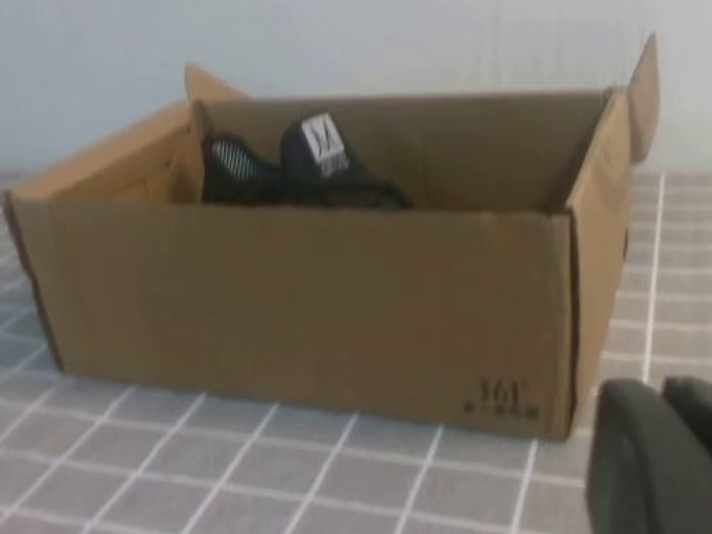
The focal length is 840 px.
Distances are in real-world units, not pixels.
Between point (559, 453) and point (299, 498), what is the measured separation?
0.420 ft

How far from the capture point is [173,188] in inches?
24.46

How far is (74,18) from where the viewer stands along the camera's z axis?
863 millimetres

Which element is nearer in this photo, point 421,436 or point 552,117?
point 421,436

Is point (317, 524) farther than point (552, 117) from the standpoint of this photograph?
No

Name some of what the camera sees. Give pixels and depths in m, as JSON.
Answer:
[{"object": "shoe box", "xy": [311, 300], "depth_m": 0.431}]

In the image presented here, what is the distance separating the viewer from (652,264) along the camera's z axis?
0.59 metres

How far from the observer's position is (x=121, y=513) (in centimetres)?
40.1

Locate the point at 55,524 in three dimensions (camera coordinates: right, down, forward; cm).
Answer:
(-14.3, 12.3, 39.8)

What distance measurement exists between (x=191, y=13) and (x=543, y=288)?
0.56 metres

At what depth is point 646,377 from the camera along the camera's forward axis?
466 millimetres

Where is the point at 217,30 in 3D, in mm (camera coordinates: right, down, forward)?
(-134, -229, 819)

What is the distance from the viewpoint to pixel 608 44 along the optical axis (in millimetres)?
710

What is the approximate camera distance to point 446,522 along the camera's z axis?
14.86 inches

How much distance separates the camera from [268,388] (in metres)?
0.47

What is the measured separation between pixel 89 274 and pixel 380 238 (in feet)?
0.60

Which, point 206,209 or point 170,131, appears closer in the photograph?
point 206,209

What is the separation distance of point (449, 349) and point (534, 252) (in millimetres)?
70
